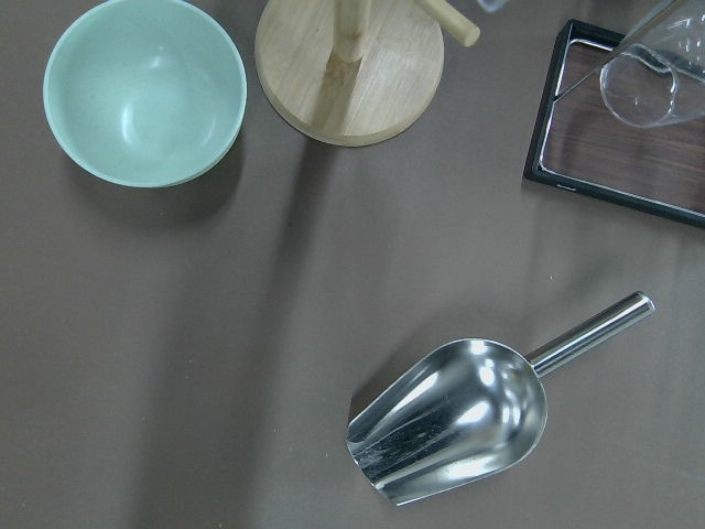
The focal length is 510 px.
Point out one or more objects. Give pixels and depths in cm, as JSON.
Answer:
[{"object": "metal scoop", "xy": [452, 419], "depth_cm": 37.1}]

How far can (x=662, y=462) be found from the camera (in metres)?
0.40

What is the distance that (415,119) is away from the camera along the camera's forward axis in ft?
1.33

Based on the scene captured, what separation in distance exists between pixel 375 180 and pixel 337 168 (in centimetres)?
3.1

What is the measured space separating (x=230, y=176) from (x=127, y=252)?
0.10 m

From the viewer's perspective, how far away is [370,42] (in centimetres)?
40.3

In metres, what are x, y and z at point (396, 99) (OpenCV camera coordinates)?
(0.033, -0.129, 0.402)

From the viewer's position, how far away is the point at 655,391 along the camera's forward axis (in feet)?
1.33

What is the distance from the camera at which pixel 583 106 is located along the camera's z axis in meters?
0.41

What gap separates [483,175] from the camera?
411 mm

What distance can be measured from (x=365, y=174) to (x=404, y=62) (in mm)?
94

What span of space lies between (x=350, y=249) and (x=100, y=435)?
0.769 feet

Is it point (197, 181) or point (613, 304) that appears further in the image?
point (197, 181)

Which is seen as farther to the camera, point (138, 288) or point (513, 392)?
point (138, 288)

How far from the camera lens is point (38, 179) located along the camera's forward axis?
1.279ft

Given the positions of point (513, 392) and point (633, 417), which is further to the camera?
point (633, 417)

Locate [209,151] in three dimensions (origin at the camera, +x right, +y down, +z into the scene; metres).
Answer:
(-0.104, -0.080, 0.367)

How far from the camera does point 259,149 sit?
1.317ft
